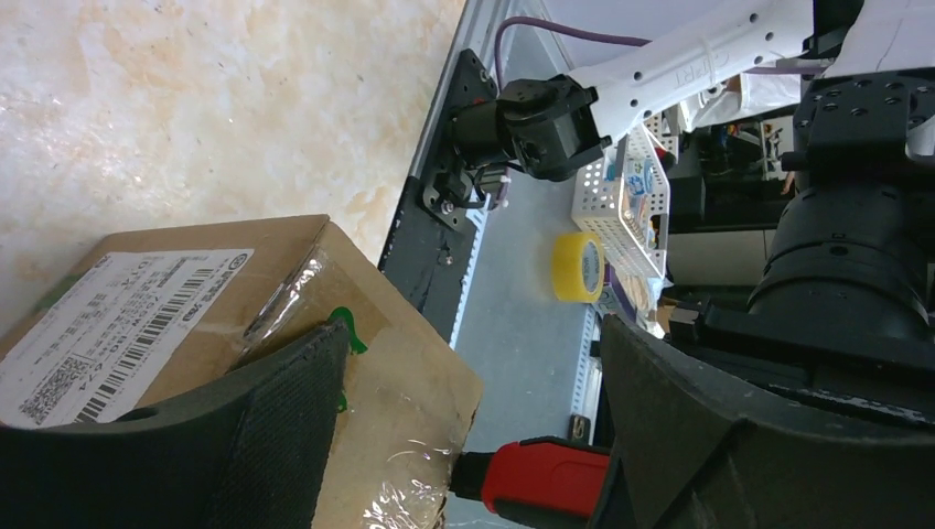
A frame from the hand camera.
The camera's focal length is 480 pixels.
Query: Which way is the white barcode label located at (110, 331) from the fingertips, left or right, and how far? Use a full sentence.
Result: In the left-right direction, the white barcode label located at (110, 331) is displaced from the claw by 0.135 meters left.
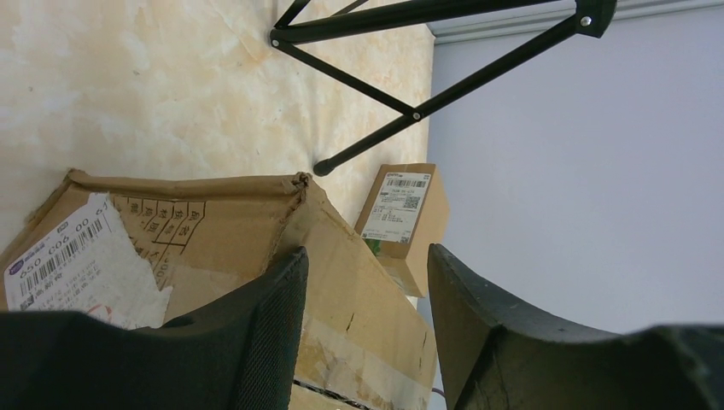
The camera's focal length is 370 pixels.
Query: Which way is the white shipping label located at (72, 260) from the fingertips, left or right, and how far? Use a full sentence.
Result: In the left-right direction, the white shipping label located at (72, 260) is displaced from the claw by 0.145 meters left.
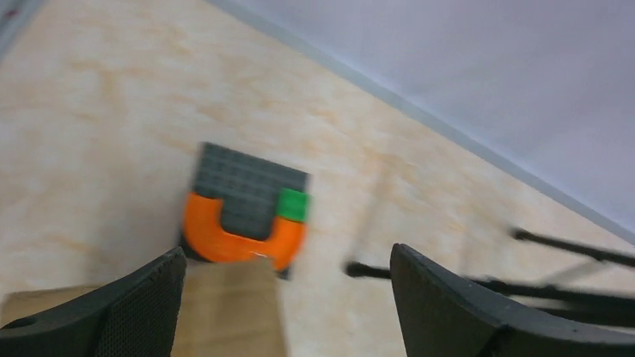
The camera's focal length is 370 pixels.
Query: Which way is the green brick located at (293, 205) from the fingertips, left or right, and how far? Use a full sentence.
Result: In the left-right direction, the green brick located at (293, 205) is displaced from the claw by 0.003 meters right.
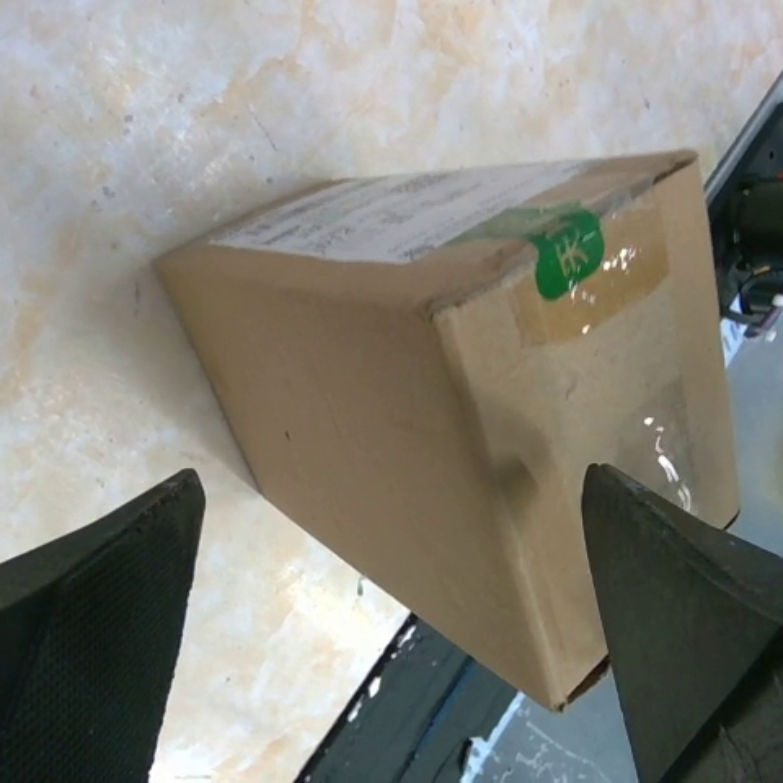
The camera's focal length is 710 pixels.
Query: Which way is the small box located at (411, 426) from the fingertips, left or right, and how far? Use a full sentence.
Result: In the left-right direction, the small box located at (411, 426) is displaced from the claw by 0.004 meters right.
